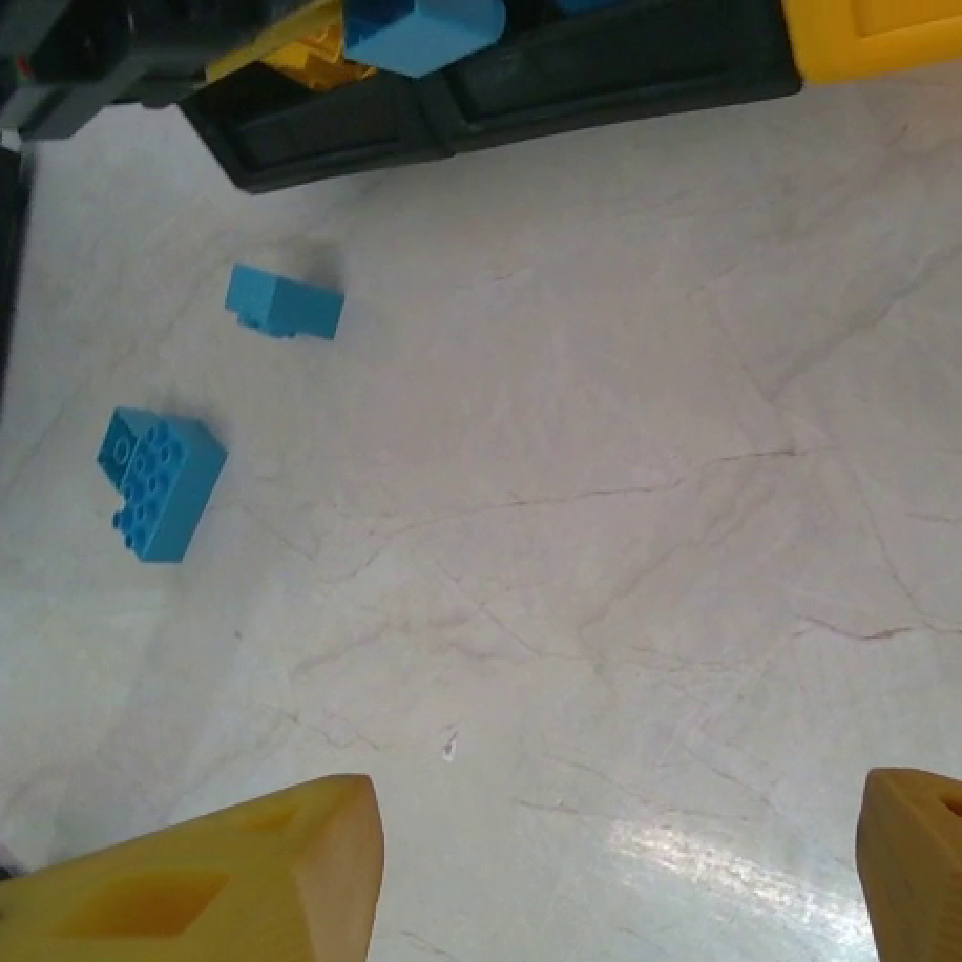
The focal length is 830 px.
Q1. Any idea how wide the blue brick seen at (280, 305) is in cm? Number only.
A1. 2.3

Q2. what is distance of the yellow bin seen at (845, 40) to the camera
(in cm) Number only.
A2. 18.5

Q3. Estimate how far from the lens the blue brick seen at (280, 305) is. (in cm) Number only.
A3. 31.8

Q4. What is the maximum extent of the blue brick seen at (280, 305) in cm? Number only.
A4. 4.4

